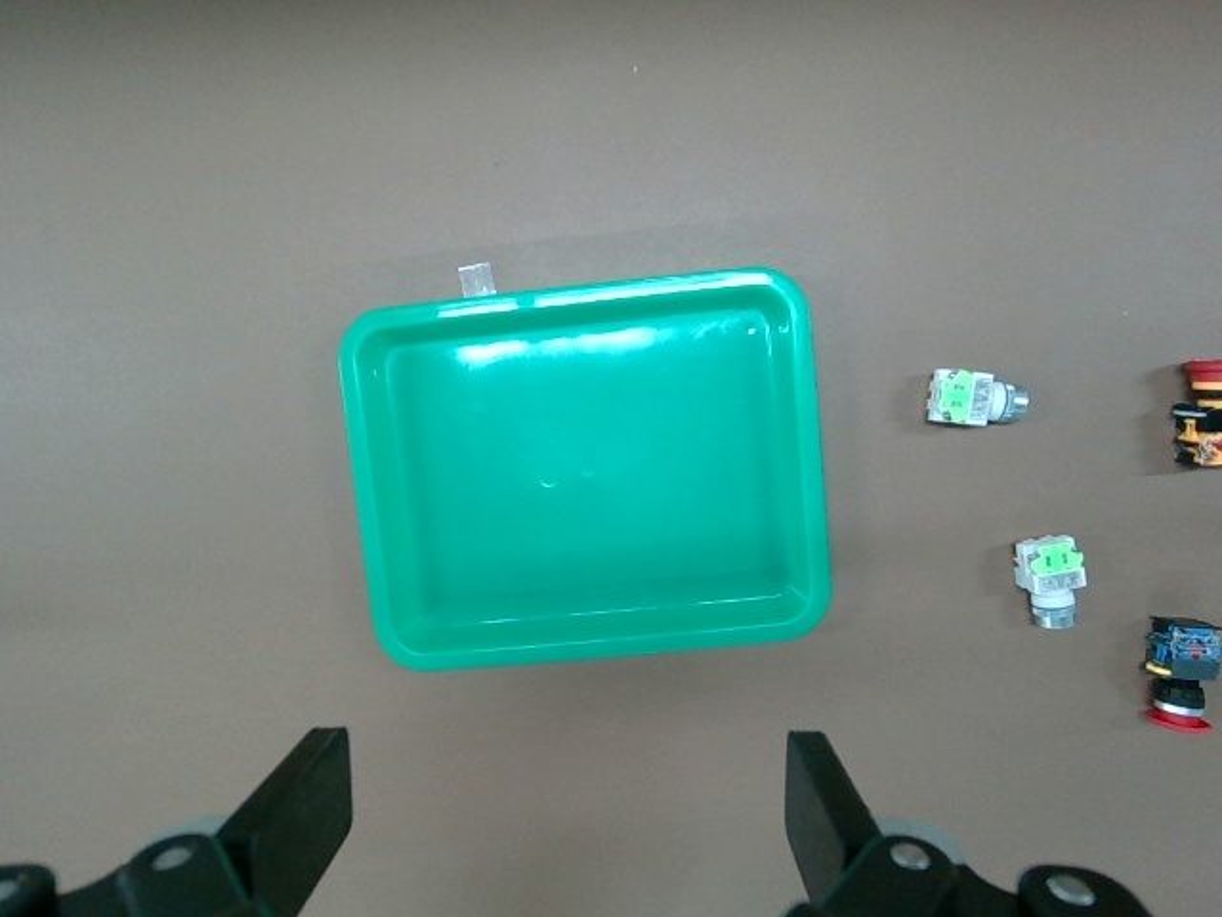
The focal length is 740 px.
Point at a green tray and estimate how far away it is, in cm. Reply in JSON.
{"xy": [583, 467], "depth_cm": 55.5}
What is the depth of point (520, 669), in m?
0.578
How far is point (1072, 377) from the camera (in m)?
0.538
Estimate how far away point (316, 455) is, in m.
0.562
